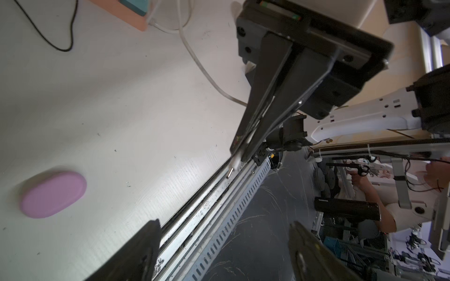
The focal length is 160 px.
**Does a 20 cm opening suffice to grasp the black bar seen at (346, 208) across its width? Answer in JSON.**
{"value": true}

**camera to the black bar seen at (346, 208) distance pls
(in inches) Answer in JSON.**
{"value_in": 26.0}

